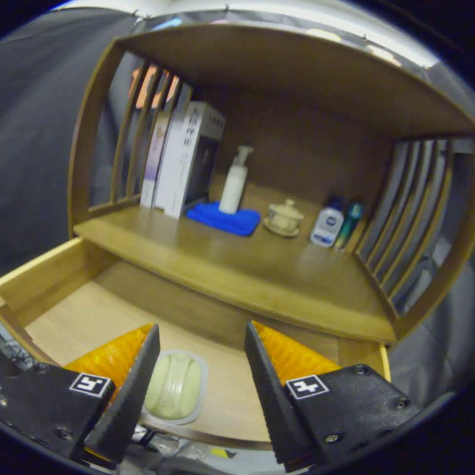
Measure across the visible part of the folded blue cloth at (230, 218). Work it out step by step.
Actual span ≈ 14.2 cm
Edges: (189, 209), (257, 225)
Apparent span = sqrt((257 - 189)^2 + (225 - 209)^2) = 70 px
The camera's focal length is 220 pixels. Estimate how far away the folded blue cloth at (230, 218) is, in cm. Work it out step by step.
Distance from the camera = focal length * actual span / apparent span = 220 * 14.2 / 70 = 44.6 cm
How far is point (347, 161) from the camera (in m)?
0.417
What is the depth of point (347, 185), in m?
0.439
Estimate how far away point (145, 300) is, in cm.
34.9
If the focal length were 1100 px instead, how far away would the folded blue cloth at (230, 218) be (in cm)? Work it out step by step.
Distance from the camera = focal length * actual span / apparent span = 1100 * 14.2 / 70 = 223.1 cm
